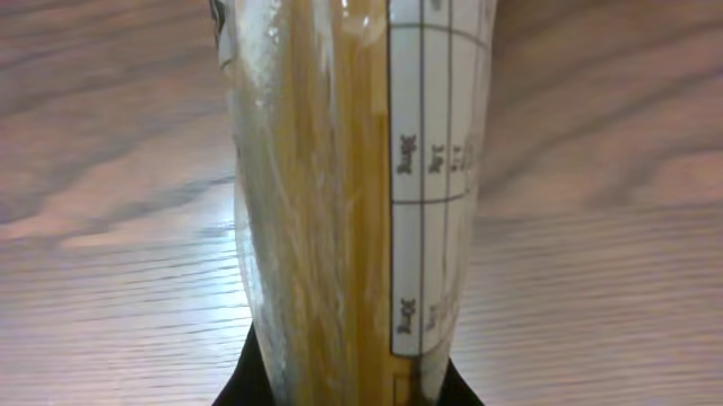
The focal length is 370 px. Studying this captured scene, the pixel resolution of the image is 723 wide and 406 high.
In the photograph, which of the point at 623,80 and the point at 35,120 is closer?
the point at 623,80

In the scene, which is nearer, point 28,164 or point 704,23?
point 704,23

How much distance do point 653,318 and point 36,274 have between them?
0.259m

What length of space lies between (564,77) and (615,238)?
6.3 cm

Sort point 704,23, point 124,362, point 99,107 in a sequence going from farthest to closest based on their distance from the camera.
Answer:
point 124,362
point 99,107
point 704,23

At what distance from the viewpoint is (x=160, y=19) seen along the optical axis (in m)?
0.115

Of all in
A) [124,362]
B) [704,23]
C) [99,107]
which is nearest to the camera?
[704,23]

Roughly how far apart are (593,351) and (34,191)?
236 mm

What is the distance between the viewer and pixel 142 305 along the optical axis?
161mm

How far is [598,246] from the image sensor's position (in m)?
0.133

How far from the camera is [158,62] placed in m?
0.121

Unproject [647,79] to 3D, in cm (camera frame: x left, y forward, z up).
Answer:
(-8.8, 11.1, 3.7)

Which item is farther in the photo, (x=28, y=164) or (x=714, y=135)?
(x=28, y=164)

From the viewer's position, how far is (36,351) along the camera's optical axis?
0.179 metres

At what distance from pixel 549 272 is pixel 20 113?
204 mm

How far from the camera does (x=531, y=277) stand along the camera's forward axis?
14.1cm

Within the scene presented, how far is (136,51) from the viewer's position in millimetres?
120

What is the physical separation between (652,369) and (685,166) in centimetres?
9.1

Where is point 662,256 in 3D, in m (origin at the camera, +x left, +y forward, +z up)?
(-0.111, 0.133, -0.020)

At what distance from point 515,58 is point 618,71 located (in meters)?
0.031

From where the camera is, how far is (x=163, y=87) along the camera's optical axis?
0.124 m

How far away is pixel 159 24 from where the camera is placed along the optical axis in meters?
0.116

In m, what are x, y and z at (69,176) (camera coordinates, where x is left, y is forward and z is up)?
(0.111, 0.140, 0.010)
